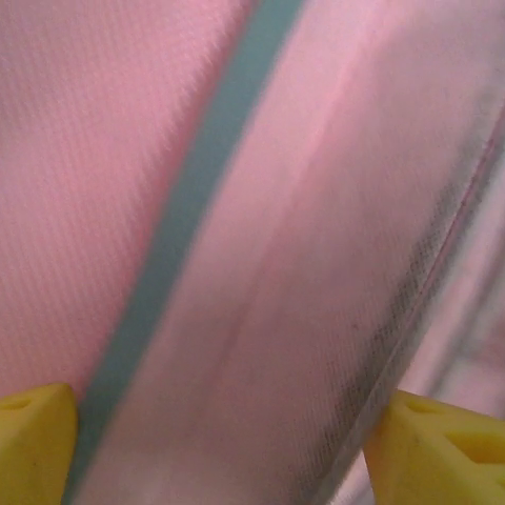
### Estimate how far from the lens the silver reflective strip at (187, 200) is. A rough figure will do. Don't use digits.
Four inches.

